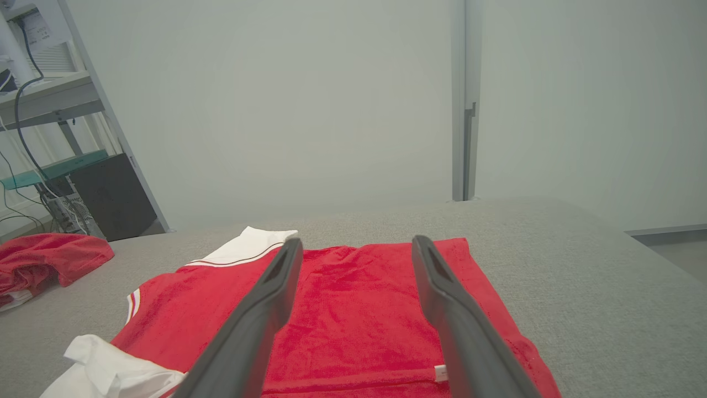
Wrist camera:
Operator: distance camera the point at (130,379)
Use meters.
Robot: 0.206
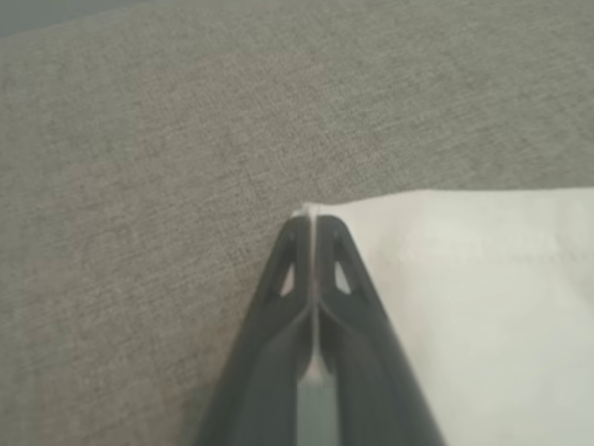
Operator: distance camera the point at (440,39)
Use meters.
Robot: 0.150
